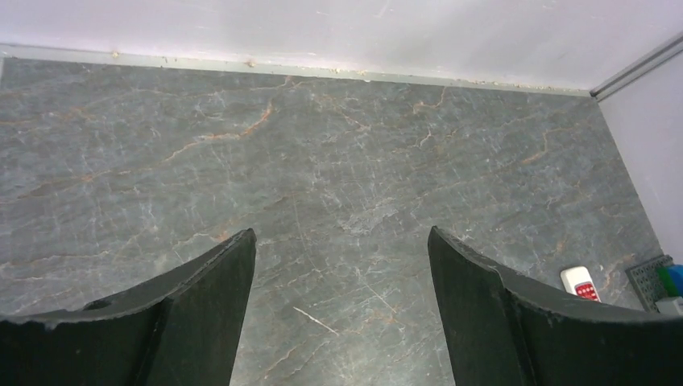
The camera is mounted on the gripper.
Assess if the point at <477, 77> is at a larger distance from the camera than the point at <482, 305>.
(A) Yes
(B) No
A
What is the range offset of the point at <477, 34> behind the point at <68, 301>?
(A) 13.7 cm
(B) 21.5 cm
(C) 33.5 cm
B
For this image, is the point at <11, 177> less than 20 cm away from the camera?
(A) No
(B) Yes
A
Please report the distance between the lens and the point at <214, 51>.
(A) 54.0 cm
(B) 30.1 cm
A
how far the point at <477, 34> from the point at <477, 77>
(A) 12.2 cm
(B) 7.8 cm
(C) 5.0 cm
A
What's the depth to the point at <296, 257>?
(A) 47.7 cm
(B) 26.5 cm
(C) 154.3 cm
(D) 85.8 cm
A
